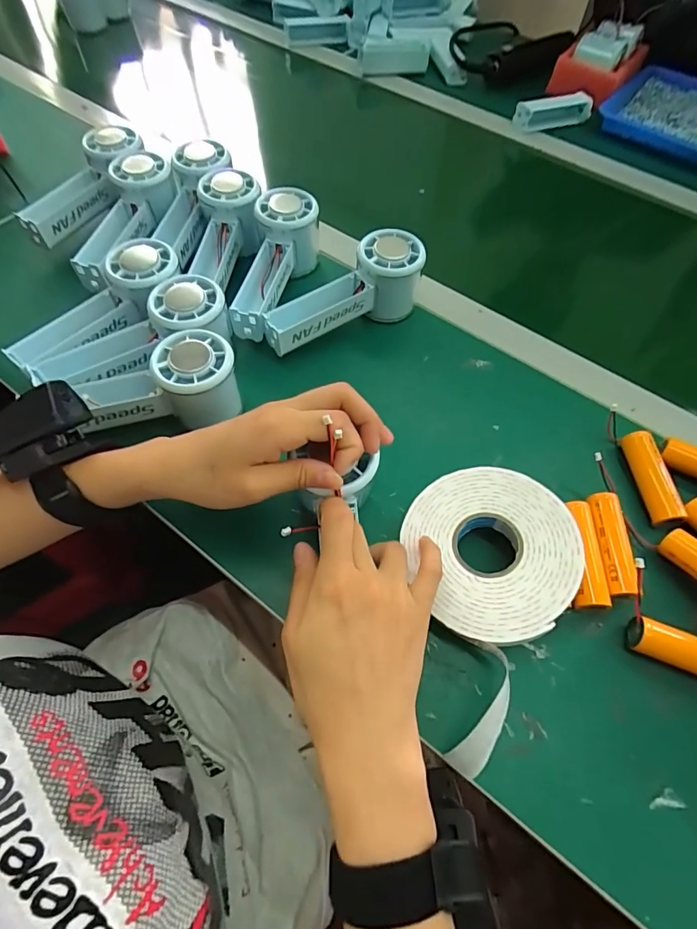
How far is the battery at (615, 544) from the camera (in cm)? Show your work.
Endpoints: (601, 492), (627, 596)
Actual size ~ 7.4 cm
Apparent size = sqrt((627 - 601)**2 + (596 - 492)**2) = 107 px
Focal length ~ 450 px
Depth = focal length * actual size / apparent size = 450 * 7.4 / 107 = 31.1 cm
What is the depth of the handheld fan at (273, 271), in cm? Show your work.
Endpoints: (296, 187), (257, 342)
Actual size ~ 14.6 cm
Apparent size = sqrt((296 - 257)**2 + (342 - 187)**2) = 160 px
Depth = focal length * actual size / apparent size = 450 * 14.6 / 160 = 41.1 cm
